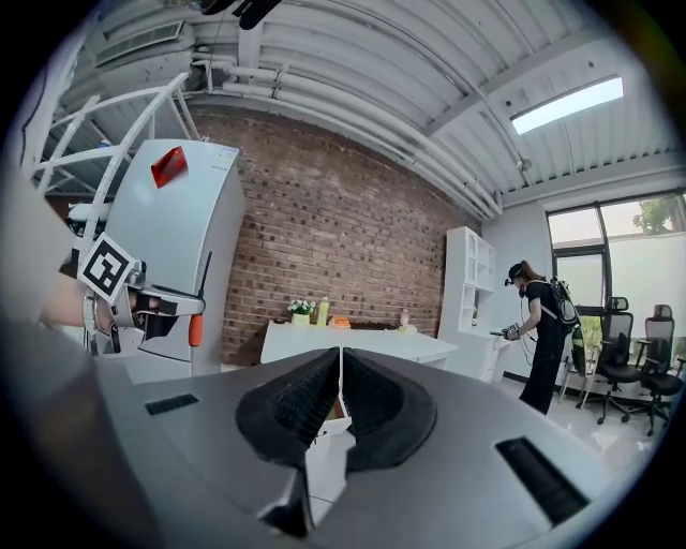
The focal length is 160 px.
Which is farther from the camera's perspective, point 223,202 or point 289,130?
point 289,130

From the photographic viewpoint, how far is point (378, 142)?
1343mm

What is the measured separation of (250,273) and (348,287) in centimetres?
76.3

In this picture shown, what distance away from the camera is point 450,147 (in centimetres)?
152.6

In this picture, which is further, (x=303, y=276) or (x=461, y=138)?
(x=461, y=138)

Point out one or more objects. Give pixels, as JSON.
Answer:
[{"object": "orange handle", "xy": [194, 329]}]

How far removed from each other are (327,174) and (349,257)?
765mm

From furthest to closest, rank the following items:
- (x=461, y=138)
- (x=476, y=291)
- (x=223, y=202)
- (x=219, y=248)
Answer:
(x=476, y=291), (x=461, y=138), (x=219, y=248), (x=223, y=202)

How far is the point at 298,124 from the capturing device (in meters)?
1.202

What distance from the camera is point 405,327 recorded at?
1353mm

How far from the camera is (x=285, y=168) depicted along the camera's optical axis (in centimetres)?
115.8

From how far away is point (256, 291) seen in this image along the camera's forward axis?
1060 millimetres

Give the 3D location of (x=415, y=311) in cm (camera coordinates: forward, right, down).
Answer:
(162.0, 75.5, 42.6)

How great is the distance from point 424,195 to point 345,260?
137.1 cm

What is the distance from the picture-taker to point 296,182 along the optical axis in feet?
3.905

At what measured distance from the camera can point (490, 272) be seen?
6.157 feet

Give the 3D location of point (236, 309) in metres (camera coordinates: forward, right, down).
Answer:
(0.998, -0.751, 0.264)

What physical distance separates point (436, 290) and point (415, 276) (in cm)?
41.2
